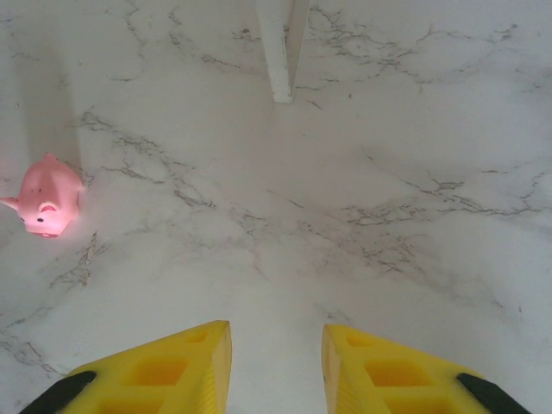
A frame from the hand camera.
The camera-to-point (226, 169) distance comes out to 0.218 m.
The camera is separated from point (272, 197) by 0.210 m.
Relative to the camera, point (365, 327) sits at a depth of 0.183 m.
